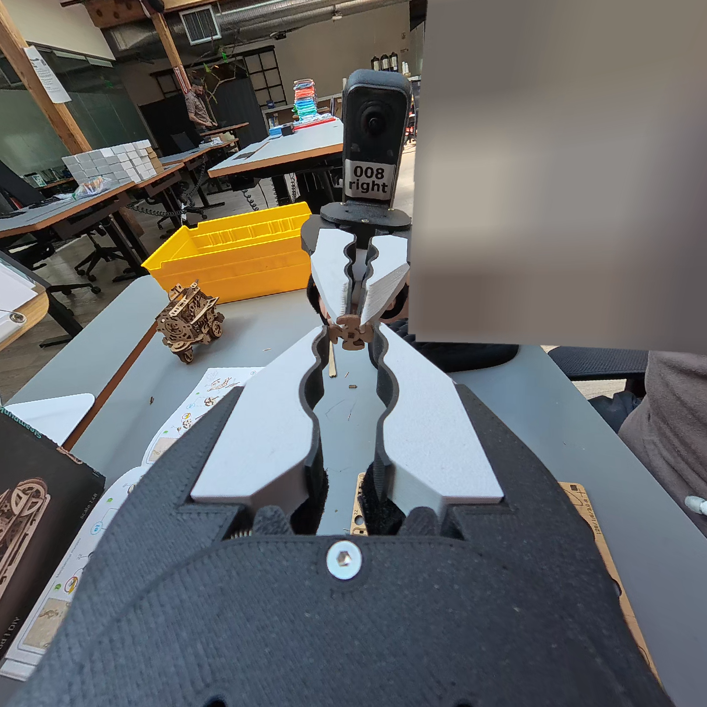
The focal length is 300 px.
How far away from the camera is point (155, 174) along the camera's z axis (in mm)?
2856

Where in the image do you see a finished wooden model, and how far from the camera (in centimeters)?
[189,321], 43.2 centimeters

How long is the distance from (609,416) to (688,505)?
0.759 feet

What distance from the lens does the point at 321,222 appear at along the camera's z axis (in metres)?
0.223

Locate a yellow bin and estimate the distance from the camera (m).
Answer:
(233,260), 0.512 m

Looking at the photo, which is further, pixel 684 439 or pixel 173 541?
pixel 684 439

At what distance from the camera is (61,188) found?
466.0cm

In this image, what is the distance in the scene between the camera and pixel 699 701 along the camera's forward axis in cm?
15.5

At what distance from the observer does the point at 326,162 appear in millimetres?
1580

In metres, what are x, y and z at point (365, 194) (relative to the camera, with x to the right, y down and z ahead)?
(0.010, -0.134, 0.249)

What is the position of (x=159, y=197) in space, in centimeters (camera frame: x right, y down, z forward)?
(-231.1, -186.0, 352.9)

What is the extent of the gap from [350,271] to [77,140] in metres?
5.081

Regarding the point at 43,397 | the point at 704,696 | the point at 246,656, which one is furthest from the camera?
the point at 43,397

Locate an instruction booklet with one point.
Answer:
(206, 398)

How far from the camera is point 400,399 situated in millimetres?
89

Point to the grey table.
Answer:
(509, 386)

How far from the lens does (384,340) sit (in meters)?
0.118

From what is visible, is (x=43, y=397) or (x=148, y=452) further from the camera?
(x=43, y=397)

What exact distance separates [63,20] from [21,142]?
7.504 ft

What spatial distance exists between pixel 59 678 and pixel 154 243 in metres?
4.698

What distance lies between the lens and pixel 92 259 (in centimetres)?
310.3

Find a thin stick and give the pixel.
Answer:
[332,361]
